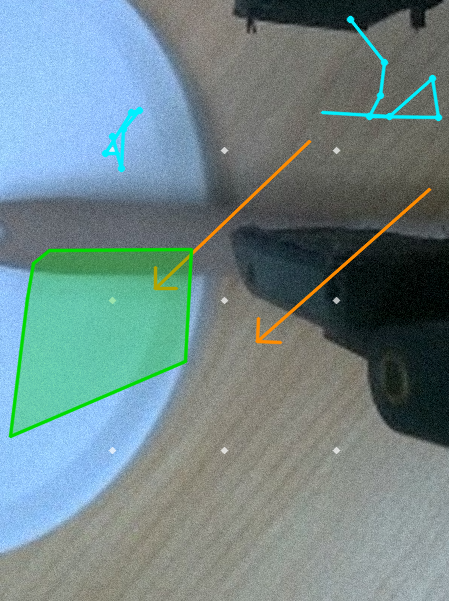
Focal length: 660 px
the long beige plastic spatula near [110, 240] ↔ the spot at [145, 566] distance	101 mm
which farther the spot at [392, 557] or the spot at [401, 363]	The spot at [392, 557]
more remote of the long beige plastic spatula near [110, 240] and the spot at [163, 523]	The spot at [163, 523]
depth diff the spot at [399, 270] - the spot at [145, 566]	-138 mm
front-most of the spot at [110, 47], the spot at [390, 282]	The spot at [390, 282]
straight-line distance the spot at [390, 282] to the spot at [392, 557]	137 mm
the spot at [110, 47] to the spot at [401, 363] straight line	160 mm
